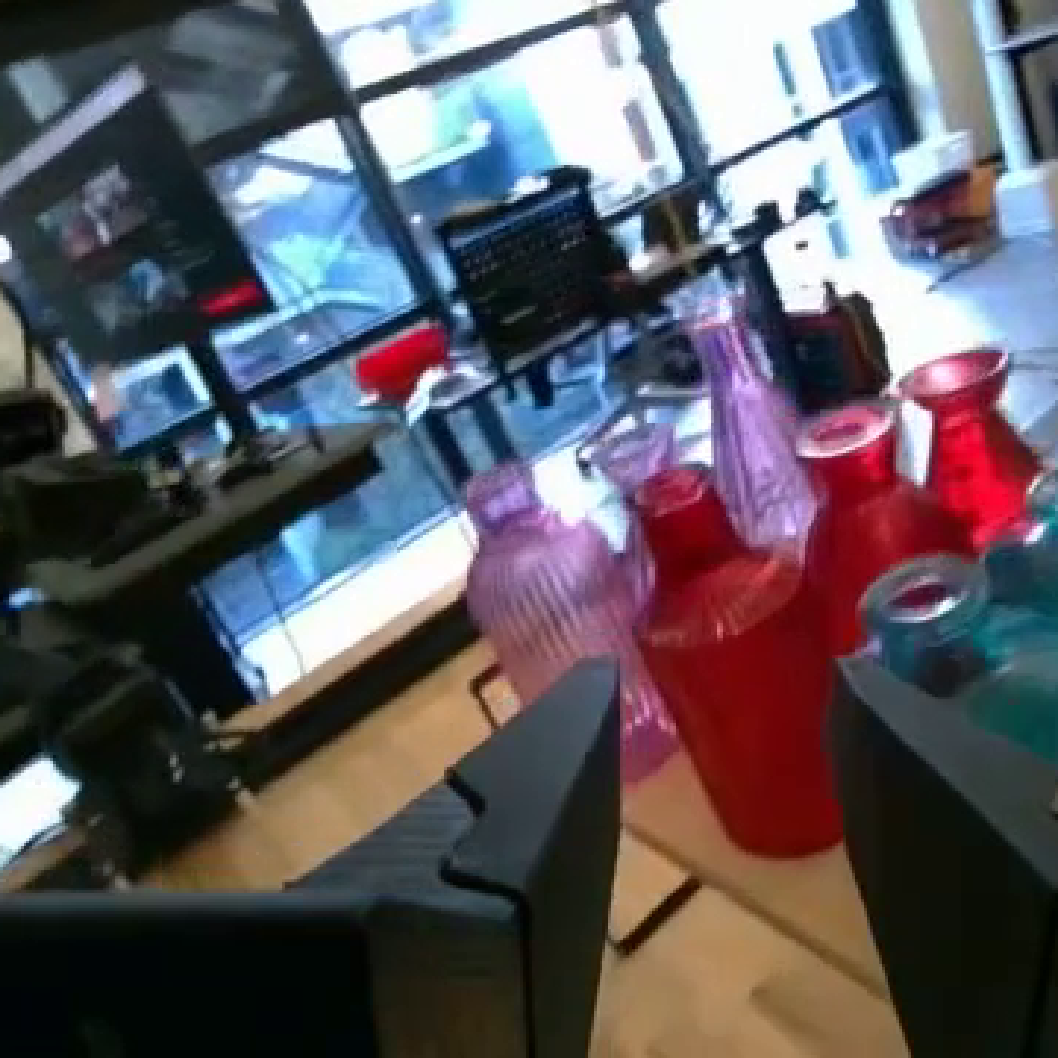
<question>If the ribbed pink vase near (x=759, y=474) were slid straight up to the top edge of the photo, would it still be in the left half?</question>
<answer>No</answer>
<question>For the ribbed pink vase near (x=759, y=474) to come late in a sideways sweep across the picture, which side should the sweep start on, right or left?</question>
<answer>Left</answer>
